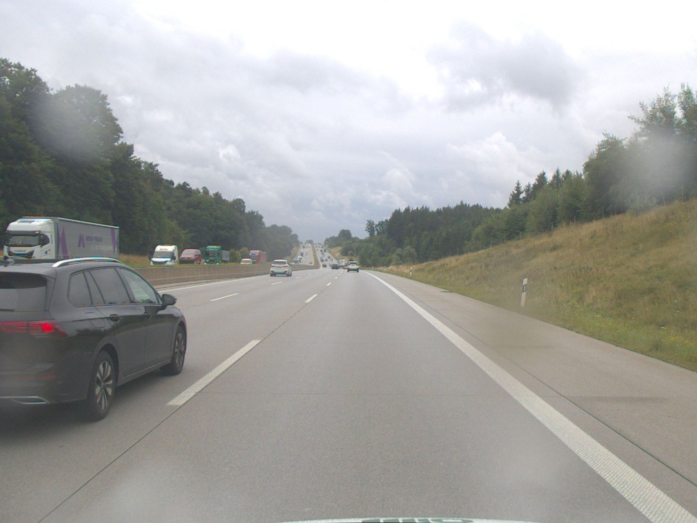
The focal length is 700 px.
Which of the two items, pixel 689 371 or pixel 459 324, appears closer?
pixel 689 371

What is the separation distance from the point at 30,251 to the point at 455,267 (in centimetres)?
4059

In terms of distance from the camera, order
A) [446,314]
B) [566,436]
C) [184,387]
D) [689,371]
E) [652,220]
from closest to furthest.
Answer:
1. [566,436]
2. [184,387]
3. [689,371]
4. [446,314]
5. [652,220]

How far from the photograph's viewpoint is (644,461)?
5.46m

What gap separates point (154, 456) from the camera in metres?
5.61

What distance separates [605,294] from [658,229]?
9.36 meters

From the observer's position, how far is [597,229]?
161ft

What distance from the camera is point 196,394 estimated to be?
8109 millimetres

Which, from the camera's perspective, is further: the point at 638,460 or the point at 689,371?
the point at 689,371

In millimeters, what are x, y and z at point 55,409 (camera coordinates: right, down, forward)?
(-2325, 1122, 5702)

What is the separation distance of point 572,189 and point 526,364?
228 ft

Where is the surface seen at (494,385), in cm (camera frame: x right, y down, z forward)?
(183, 148, 873)

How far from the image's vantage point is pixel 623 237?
3935 centimetres

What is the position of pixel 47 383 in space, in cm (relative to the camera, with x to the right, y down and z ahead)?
(-226, 87, 541)

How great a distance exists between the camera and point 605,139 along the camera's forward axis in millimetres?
61131

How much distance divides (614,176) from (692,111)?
11.8 m

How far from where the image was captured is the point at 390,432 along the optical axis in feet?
20.9

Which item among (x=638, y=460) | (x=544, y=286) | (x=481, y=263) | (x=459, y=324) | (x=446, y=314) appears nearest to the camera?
(x=638, y=460)

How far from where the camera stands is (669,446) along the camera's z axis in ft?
19.2

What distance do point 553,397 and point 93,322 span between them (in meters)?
5.03

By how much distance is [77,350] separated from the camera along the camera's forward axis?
235 inches

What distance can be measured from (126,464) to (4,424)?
2.92ft

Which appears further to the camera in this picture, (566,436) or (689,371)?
(689,371)
